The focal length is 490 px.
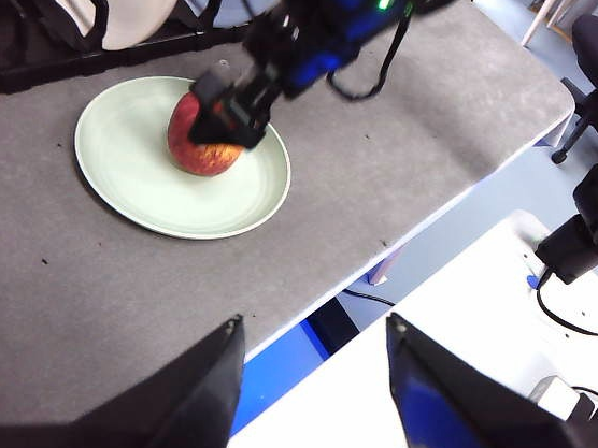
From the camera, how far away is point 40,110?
18.51 inches

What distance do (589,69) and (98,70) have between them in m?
2.217

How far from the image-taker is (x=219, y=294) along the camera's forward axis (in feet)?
1.393

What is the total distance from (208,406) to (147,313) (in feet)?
1.035

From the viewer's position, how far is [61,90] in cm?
49.2

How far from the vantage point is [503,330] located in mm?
513

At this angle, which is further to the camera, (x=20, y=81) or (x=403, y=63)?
(x=403, y=63)

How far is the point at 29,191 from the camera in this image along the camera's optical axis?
1.377 feet

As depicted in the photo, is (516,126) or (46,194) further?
(516,126)

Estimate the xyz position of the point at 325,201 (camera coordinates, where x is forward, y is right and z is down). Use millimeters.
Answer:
(531, 29, -25)

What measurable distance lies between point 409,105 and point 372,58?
98 millimetres

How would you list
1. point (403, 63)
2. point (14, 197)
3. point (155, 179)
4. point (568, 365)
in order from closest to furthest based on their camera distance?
point (14, 197)
point (155, 179)
point (568, 365)
point (403, 63)

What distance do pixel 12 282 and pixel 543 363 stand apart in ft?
1.638

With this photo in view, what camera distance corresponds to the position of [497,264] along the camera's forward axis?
564mm

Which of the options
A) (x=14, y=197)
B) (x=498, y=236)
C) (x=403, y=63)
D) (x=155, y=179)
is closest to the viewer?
(x=14, y=197)

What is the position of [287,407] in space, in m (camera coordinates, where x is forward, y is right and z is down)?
(0.393, -0.009, 0.148)

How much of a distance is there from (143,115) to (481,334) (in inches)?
16.24

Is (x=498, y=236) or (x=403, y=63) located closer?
(x=498, y=236)

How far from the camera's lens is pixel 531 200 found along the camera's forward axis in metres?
2.035

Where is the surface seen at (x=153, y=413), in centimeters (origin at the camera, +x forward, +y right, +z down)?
(8.3, -2.4, 3.2)

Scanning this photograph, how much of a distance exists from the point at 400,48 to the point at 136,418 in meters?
0.774

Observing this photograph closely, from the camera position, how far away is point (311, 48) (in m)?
0.352

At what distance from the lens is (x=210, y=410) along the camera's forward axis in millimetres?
100
